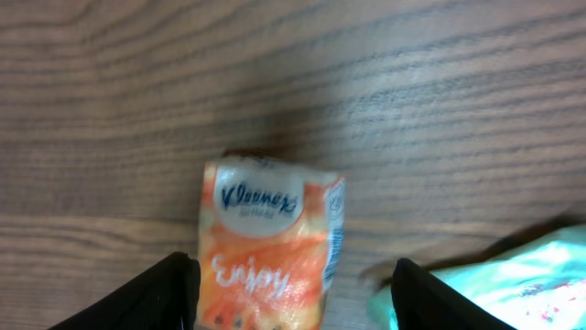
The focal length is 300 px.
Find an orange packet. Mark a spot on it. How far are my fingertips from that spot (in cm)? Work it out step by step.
Where the fingertips would meet: pixel (291, 271), depth ≈ 9.5 cm
Orange packet: pixel (271, 214), depth ≈ 11.6 cm
Forward = object depth − fingertip depth = 11.6 − 9.5 = 2.1 cm
Right of the fingertips ≈ -0.8 cm
Down from the fingertips ≈ -1.5 cm
Straight-line distance = √(forward² + right² + down²) = √(2.1² + (-0.8)² + (-1.5)²) = 2.7 cm
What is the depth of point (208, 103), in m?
0.142
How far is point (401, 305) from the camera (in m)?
0.089
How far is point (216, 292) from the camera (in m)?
0.122
